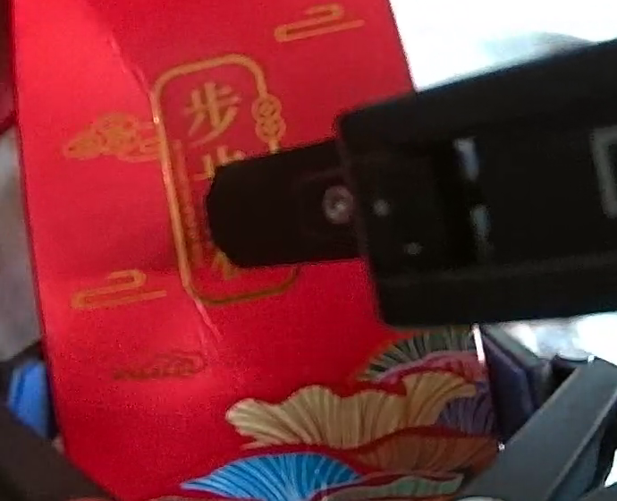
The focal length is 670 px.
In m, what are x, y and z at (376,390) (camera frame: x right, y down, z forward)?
(0.012, 0.024, 0.113)

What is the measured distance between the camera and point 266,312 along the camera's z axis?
0.372 feet

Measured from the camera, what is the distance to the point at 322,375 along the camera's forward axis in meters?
0.113

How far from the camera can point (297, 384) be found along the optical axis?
0.113 metres

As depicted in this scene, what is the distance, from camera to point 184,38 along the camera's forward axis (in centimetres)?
11.7

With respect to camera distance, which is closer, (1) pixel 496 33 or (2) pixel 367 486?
(2) pixel 367 486

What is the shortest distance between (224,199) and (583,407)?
0.063 m

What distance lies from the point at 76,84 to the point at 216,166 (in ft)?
0.114

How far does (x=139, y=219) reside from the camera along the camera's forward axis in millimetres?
115

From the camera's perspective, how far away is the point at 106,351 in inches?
4.44

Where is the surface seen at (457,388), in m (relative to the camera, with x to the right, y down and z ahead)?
(0.026, 0.024, 0.112)

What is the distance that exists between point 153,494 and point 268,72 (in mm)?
78

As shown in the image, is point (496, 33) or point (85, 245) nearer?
point (85, 245)

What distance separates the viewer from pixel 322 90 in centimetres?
11.5

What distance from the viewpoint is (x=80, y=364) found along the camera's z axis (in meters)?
0.113

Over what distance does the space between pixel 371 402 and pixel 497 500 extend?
4.7cm

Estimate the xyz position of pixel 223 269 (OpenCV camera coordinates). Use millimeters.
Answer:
(-15, 3, 114)

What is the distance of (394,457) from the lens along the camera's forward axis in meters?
0.110

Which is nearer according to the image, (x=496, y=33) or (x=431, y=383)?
(x=431, y=383)

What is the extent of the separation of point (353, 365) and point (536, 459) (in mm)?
44
